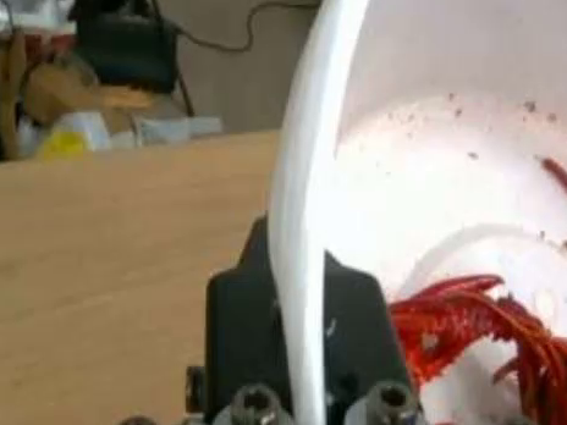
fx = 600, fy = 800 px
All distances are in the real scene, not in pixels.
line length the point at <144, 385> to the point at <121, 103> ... 146.1 centimeters
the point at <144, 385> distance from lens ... 47.6 centimeters
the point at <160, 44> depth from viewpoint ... 192.9 centimeters
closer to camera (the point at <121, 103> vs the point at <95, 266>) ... The point at <95, 266>
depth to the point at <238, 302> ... 12.7 centimeters
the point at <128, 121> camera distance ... 173.3 centimeters
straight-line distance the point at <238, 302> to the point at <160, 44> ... 189.2 centimeters
